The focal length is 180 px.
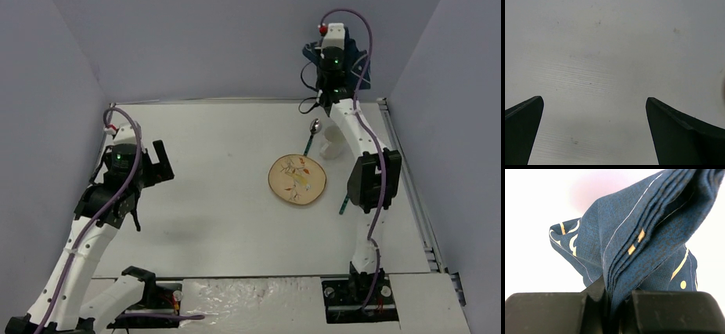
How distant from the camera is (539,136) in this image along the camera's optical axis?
0.351m

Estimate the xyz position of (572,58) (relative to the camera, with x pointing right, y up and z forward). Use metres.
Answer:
(-0.096, 0.053, 0.383)

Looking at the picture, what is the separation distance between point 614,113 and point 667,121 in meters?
0.288

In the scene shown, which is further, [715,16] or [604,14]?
[715,16]

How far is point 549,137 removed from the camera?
355 mm

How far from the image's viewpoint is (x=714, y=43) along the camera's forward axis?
0.465 metres

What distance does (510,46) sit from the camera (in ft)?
1.177

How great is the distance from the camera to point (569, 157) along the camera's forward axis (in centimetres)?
35.9

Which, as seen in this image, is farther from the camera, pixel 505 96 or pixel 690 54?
pixel 690 54

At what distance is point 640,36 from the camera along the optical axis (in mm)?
421

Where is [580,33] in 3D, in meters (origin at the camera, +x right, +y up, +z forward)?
(-0.079, 0.111, 0.393)

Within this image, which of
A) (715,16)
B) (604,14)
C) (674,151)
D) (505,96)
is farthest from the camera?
(715,16)

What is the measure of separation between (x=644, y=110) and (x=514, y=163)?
331mm

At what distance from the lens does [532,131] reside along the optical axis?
0.124 metres

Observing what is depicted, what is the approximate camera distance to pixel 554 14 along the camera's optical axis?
386 millimetres

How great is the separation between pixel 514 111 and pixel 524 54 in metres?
0.305

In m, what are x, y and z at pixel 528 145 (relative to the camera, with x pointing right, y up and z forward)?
(-0.060, -0.044, 0.117)

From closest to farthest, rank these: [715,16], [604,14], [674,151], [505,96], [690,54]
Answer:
[674,151] → [505,96] → [604,14] → [690,54] → [715,16]

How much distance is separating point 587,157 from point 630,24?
0.317 metres

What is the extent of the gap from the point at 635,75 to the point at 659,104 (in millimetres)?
286

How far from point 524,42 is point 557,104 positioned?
0.507 ft

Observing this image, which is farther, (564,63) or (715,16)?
(715,16)

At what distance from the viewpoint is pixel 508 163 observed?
91 mm
